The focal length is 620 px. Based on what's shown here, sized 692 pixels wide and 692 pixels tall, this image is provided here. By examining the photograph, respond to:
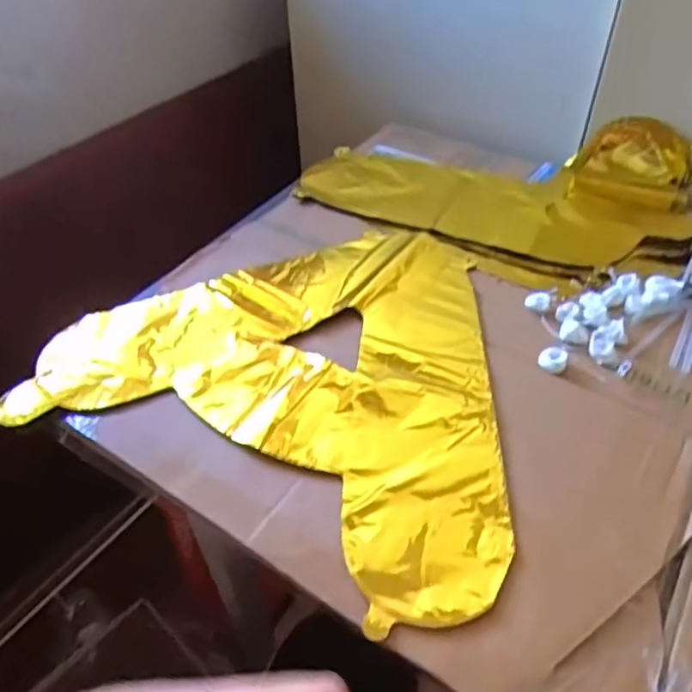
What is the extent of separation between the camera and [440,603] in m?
0.37

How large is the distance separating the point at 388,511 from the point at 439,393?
108 mm

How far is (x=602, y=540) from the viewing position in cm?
40.0

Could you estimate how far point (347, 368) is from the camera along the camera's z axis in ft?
1.63

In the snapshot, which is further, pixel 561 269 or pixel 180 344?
pixel 561 269

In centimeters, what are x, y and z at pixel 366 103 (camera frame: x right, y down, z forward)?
(3.6, -42.9, 108.8)

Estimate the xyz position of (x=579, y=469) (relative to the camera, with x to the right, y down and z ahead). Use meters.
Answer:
(0.166, 0.087, 0.436)

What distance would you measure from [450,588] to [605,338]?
0.26 metres

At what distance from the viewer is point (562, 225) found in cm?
64.9

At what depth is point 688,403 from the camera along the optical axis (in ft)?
1.57

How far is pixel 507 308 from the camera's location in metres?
0.55

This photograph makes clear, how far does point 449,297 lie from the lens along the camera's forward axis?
21.89 inches

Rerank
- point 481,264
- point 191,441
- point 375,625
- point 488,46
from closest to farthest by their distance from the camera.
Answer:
point 375,625 < point 191,441 < point 481,264 < point 488,46

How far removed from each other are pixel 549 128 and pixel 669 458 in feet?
2.78

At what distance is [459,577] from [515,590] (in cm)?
3.4

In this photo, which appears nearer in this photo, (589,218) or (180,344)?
(180,344)

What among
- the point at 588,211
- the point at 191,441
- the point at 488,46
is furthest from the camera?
the point at 488,46

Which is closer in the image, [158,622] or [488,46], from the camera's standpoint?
[158,622]

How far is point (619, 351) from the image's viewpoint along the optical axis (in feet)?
1.67

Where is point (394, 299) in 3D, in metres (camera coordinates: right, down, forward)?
(0.044, -0.042, 0.554)

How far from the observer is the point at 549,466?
1.436 feet

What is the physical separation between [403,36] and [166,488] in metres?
0.89

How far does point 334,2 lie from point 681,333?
75.2cm
